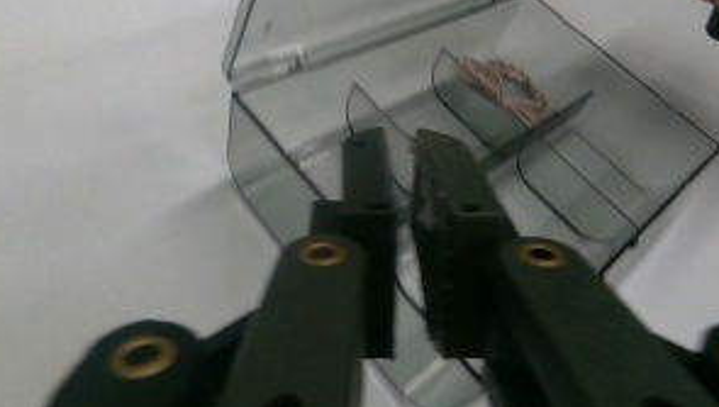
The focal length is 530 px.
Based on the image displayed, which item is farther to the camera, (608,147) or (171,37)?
(608,147)

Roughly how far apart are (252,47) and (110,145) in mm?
72

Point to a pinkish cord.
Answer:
(508, 88)

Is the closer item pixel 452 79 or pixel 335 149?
pixel 335 149

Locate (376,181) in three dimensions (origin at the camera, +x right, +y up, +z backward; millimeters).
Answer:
(3, 4, -97)

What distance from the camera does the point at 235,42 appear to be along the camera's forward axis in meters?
0.175

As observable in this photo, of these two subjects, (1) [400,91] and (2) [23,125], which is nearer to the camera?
(2) [23,125]

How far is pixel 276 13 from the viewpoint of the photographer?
0.566ft

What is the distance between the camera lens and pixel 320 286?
0.069 metres

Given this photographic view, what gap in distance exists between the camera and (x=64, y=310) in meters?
0.167

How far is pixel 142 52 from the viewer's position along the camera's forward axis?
238 millimetres

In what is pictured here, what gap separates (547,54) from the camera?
0.278m

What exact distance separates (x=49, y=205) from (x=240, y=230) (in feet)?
0.215

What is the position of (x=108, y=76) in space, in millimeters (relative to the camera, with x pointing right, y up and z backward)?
(-107, 54, -225)

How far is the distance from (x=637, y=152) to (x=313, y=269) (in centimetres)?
24.4

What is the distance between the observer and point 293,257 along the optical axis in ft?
0.246

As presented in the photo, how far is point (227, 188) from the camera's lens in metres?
0.209

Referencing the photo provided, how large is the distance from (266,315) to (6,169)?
17.2cm
